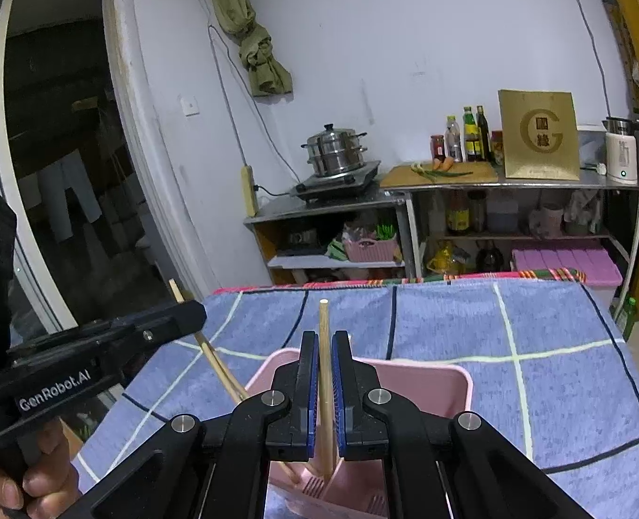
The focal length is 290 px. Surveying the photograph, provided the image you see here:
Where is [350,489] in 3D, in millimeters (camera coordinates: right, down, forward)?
(23, 170, 164)

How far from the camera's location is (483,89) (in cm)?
102.3

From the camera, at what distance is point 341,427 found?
0.231 ft

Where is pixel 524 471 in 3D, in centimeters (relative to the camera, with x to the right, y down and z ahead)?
(4.8, 4.9, 4.0)

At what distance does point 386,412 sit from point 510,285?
16.53 inches

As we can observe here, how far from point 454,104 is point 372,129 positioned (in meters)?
0.445

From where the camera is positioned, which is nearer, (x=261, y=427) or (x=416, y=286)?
(x=261, y=427)

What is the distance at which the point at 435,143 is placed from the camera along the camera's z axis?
1.236 metres

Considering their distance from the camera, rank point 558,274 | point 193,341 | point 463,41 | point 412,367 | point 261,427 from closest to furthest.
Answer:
point 261,427
point 412,367
point 558,274
point 193,341
point 463,41

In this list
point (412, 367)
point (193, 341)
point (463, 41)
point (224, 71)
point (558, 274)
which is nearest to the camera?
point (412, 367)

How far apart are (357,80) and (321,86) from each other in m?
0.204

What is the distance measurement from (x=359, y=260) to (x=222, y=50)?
126.3 cm

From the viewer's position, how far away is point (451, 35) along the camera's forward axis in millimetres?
951

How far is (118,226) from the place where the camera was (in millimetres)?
2668

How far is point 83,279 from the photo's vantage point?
2.256m

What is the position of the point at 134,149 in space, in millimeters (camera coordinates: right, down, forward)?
(-788, -478, 987)

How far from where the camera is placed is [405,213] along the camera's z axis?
1.035 metres

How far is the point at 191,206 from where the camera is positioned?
1.081 m

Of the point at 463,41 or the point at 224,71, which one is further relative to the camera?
the point at 224,71

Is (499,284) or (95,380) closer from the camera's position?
(95,380)

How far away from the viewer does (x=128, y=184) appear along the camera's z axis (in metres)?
2.508

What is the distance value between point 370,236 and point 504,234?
2.161ft

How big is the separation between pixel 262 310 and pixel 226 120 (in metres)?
1.064
